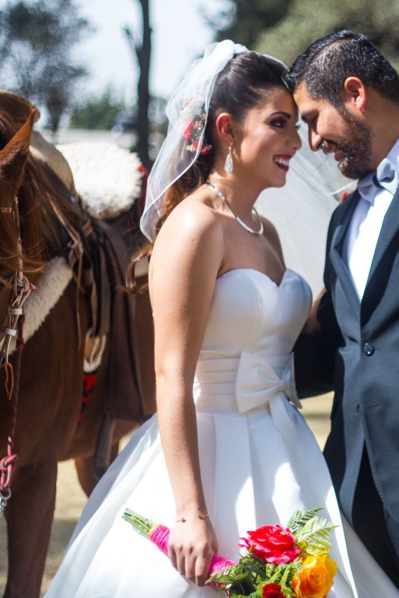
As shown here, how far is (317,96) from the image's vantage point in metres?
2.33

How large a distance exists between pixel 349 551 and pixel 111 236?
1.87 meters

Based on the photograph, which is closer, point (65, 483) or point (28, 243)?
point (28, 243)

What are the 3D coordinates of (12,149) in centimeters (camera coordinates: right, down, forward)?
(-57, -46, 237)

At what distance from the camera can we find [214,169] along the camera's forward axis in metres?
2.47

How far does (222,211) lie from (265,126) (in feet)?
0.95

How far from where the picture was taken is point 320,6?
22.4m

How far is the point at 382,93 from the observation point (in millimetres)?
2357

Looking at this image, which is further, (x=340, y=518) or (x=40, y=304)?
(x=40, y=304)

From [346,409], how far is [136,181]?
5.94ft

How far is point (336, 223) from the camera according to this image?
254 centimetres

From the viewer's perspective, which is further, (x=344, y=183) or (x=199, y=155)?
(x=344, y=183)

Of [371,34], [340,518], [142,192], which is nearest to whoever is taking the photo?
[340,518]

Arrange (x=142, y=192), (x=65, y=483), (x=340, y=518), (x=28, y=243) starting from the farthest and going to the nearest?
1. (x=65, y=483)
2. (x=142, y=192)
3. (x=28, y=243)
4. (x=340, y=518)

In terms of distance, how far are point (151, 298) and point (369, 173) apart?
804 mm

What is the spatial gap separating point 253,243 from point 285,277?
17 cm

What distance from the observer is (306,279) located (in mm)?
3460

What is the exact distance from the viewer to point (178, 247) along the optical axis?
2.13 metres

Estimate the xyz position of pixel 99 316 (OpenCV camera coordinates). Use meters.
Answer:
(-0.42, 0.07, 3.27)

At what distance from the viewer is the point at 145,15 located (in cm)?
1266

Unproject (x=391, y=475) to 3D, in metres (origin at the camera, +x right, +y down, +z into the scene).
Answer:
(0.53, 0.49, 2.16)

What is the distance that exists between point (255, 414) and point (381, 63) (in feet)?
3.67

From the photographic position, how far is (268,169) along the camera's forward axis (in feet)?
7.75
